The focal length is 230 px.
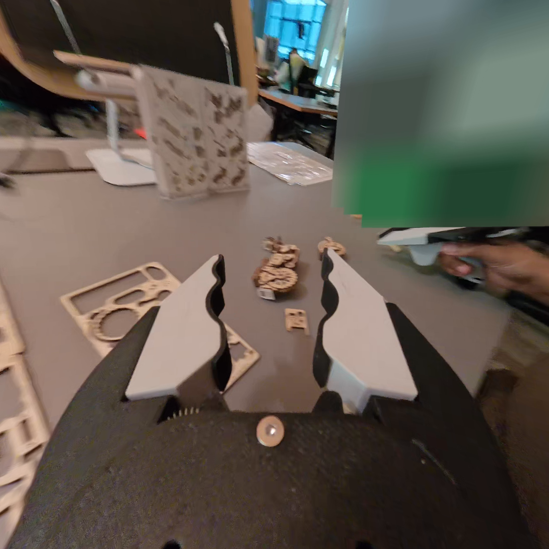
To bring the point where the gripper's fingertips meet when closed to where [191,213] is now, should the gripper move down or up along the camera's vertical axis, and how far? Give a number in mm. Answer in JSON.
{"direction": "up", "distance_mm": 81}

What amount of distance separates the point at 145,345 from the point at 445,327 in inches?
13.01

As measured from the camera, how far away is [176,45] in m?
0.33

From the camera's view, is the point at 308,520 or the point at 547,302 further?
the point at 547,302

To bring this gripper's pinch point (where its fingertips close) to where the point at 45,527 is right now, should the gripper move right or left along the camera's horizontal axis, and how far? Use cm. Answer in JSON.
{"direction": "left", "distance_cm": 4.1}

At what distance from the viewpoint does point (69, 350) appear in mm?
182

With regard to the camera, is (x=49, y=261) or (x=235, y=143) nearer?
(x=49, y=261)

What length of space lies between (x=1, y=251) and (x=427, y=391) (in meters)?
0.38

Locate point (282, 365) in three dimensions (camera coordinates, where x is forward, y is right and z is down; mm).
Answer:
(208, 7, 82)

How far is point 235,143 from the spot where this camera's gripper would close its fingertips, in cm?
35.5

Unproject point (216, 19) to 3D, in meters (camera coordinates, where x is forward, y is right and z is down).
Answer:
(0.353, -0.089, -0.391)

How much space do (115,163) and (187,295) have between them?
48.1cm

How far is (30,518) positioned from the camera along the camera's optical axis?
4.2cm

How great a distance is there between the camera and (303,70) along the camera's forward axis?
11.822 feet

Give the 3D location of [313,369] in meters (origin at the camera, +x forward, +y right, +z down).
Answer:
(0.082, 0.014, 0.034)

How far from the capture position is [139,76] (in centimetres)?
28.9

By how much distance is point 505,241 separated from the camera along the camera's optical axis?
0.926 ft

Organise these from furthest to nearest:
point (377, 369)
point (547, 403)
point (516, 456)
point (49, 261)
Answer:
point (49, 261) > point (547, 403) > point (516, 456) > point (377, 369)

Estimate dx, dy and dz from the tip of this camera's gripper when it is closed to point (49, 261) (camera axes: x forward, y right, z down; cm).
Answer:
(9.0, -23.8, 0.0)

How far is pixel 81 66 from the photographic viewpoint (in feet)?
0.91

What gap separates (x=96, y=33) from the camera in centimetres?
27.6

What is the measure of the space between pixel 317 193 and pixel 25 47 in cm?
46.4

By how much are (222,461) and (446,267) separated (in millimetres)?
392

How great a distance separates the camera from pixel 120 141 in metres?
0.52

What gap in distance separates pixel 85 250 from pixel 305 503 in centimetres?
32.2

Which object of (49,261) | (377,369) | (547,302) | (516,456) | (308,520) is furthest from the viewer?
(547,302)

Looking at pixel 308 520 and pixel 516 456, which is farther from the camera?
pixel 516 456
